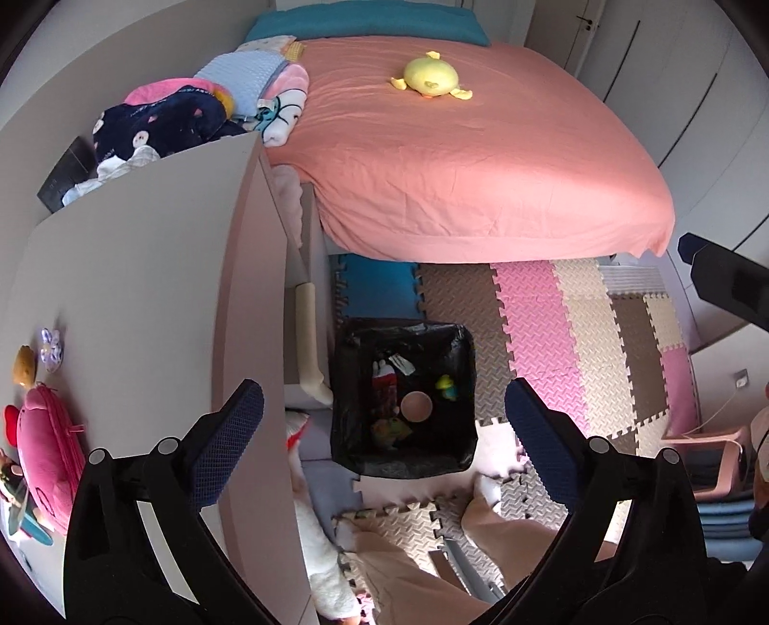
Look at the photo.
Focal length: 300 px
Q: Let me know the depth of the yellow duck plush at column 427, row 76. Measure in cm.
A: About 71.4 cm.
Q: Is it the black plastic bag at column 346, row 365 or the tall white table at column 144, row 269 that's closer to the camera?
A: The tall white table is nearer the lens.
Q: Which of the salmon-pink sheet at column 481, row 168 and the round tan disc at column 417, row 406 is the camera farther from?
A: The round tan disc is farther.
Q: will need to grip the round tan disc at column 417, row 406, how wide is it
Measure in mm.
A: Something like 91 mm.
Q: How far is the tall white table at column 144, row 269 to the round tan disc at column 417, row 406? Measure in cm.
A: Around 74.7 cm.
